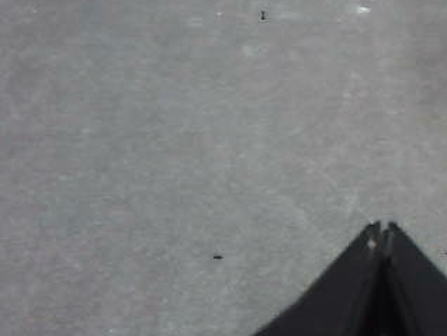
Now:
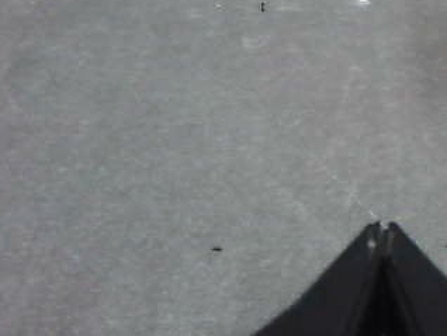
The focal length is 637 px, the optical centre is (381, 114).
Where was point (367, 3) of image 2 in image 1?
[367, 11]
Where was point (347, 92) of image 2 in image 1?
[347, 99]
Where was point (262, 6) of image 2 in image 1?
[262, 14]
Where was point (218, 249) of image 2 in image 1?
[219, 257]
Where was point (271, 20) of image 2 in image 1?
[272, 28]
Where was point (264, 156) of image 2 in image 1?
[265, 164]
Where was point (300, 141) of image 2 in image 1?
[300, 149]
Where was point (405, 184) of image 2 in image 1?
[405, 192]
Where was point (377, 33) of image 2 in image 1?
[377, 40]
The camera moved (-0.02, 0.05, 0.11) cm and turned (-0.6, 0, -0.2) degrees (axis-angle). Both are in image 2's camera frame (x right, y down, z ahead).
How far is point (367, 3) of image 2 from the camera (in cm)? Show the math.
Same point in image 1: (367, 11)
Lens distortion: small
Without the rotation = (367, 11) rotated by (0.6, 0, 0.2) degrees = (367, 4)
Shift in y = 4 - 3 = 1 px, too small to triangulate
Depth ≈ 49.2 cm
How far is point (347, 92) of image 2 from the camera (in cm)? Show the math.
Same point in image 1: (347, 99)
Lens distortion: small
Without the rotation = (347, 99) rotated by (0.6, 0, 0.2) degrees = (347, 92)
Shift in x = 347 - 347 = 0 px, too small to triangulate
Depth ≈ 38.4 cm
